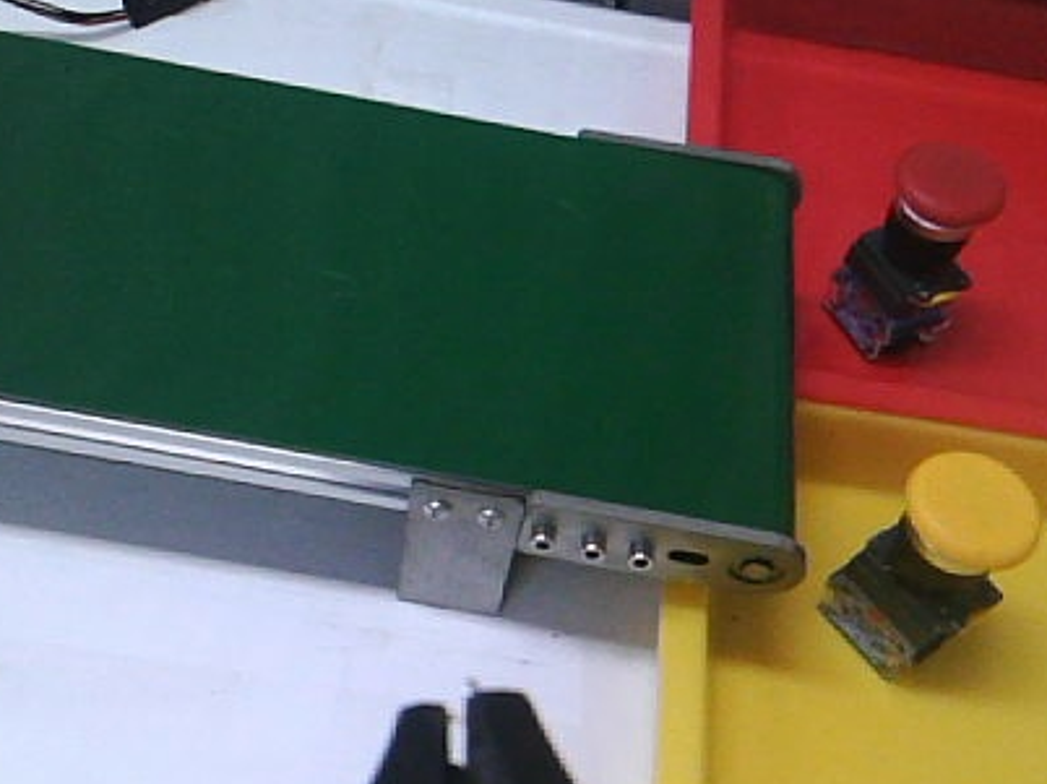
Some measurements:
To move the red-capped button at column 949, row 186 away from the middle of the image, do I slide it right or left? right
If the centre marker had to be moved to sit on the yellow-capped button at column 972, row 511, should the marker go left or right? right
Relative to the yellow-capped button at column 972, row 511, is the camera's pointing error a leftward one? yes
